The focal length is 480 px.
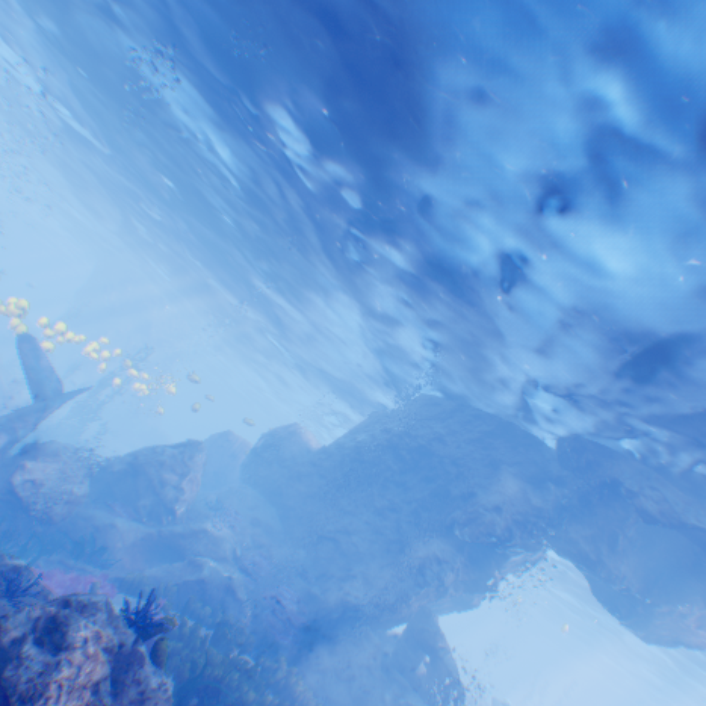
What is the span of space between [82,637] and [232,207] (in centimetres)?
1721

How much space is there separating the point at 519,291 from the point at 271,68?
7662 millimetres

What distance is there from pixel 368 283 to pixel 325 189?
374cm

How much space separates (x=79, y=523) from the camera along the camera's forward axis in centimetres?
1570

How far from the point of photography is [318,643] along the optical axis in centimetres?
1590

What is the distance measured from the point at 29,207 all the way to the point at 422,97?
67752mm

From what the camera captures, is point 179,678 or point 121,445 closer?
point 179,678

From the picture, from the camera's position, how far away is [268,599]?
52.3 feet

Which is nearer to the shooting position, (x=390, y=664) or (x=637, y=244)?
(x=637, y=244)

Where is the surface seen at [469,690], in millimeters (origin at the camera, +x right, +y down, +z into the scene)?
(6936, 20106, 26525)

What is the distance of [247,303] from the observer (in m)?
30.3

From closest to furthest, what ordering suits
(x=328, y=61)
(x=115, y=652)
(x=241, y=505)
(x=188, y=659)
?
(x=115, y=652)
(x=188, y=659)
(x=328, y=61)
(x=241, y=505)

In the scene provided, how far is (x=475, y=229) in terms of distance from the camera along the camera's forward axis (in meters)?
11.1

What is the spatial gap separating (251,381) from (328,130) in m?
47.7

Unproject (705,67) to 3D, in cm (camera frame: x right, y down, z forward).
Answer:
(438, -352, 590)

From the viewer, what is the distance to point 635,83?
6608 millimetres

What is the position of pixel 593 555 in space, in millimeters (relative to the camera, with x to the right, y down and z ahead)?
(7982, 6728, 14744)

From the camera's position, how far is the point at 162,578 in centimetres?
1417

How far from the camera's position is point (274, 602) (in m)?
15.6

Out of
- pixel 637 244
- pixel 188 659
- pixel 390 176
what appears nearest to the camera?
pixel 637 244

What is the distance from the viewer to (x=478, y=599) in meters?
19.6

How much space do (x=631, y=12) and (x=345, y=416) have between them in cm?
3325

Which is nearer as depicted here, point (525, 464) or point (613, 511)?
point (613, 511)
